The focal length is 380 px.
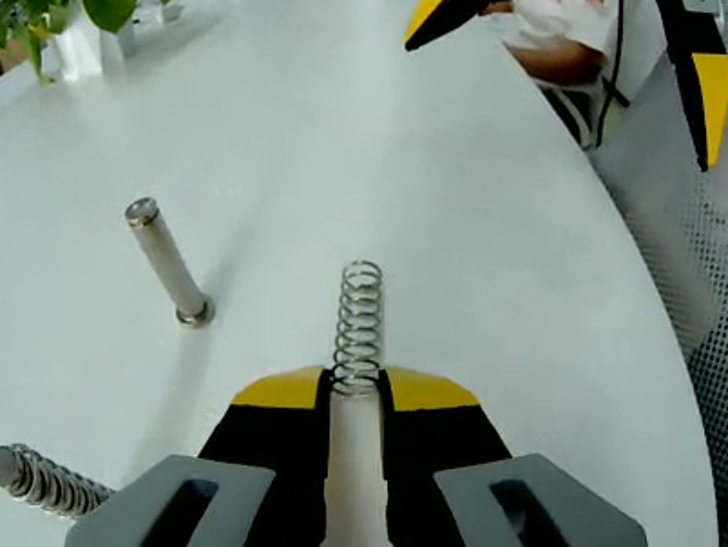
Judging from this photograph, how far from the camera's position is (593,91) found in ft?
2.401

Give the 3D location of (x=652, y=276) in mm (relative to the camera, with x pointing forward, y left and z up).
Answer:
(166, -156, -10)

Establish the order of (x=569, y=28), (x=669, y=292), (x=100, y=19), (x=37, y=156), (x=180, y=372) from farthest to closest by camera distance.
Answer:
1. (x=569, y=28)
2. (x=100, y=19)
3. (x=37, y=156)
4. (x=669, y=292)
5. (x=180, y=372)

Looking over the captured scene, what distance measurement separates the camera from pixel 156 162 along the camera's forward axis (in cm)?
22.7

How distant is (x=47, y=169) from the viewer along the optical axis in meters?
0.230

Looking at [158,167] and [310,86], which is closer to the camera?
[158,167]

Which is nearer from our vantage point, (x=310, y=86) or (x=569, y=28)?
(x=310, y=86)

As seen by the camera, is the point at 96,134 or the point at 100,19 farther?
the point at 100,19

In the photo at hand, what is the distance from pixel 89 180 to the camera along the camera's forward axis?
21.6 centimetres

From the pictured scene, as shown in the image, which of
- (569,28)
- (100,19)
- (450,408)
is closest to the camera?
(450,408)

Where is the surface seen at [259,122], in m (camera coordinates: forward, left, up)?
(0.256, 0.076, 0.108)

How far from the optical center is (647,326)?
0.136 metres

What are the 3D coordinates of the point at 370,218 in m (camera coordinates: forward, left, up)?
(0.186, -0.003, 0.027)

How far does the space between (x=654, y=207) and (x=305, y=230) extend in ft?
0.639

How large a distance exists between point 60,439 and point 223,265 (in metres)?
0.110

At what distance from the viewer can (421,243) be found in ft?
0.573

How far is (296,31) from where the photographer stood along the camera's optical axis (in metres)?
0.435

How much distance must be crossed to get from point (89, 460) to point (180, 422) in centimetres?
4.2

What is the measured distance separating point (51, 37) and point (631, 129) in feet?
2.189

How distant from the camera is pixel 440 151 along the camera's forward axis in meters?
0.225

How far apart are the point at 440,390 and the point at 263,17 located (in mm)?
643

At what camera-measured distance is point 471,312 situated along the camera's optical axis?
0.490 ft

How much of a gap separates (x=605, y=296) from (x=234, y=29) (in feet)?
1.904
